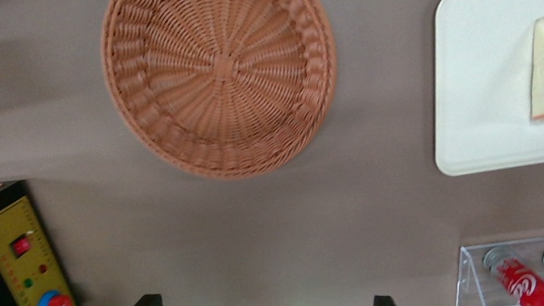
TCP correction for the basket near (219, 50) - left by 90 mm; up by 180 mm
forward reach from the fingertips to the basket - 349 mm
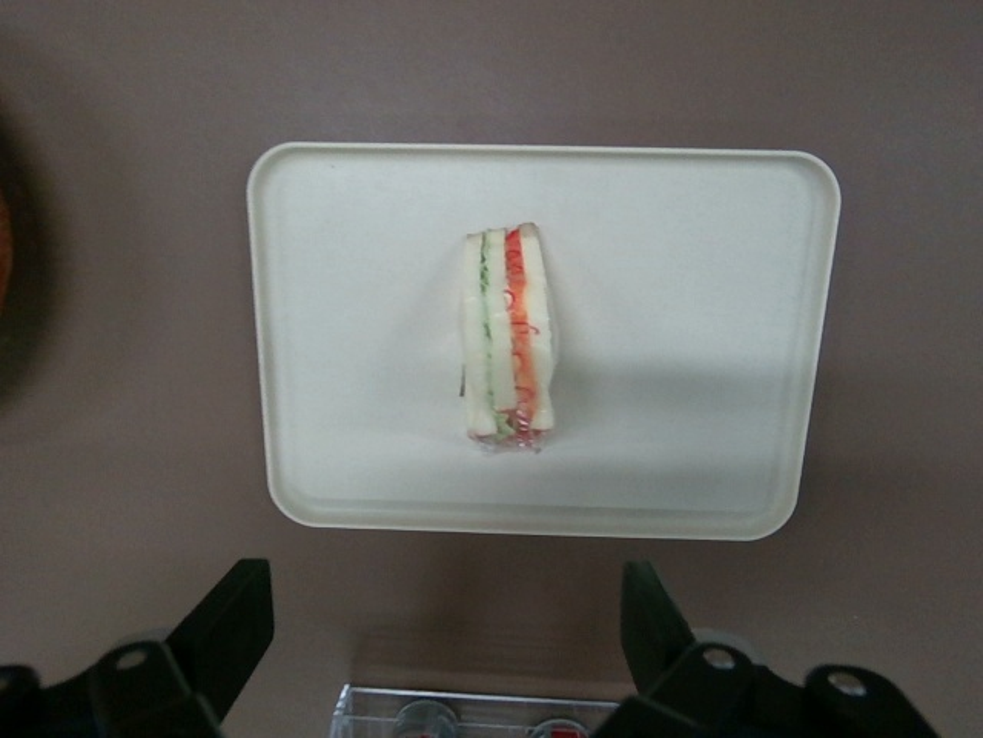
TCP correction for the tray near (687, 257) - right by 139 mm; up by 91 mm
forward reach from the fingertips to the tray near (687, 257) - 244 mm
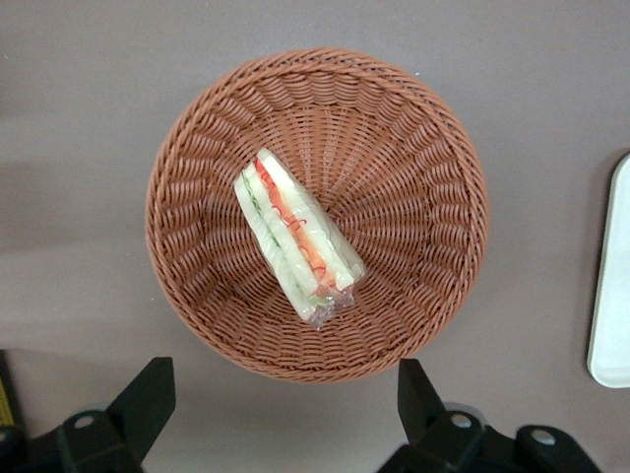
TCP correction for the basket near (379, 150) - right by 70 mm; up by 103 mm
forward reach from the fingertips to the basket - 205 mm
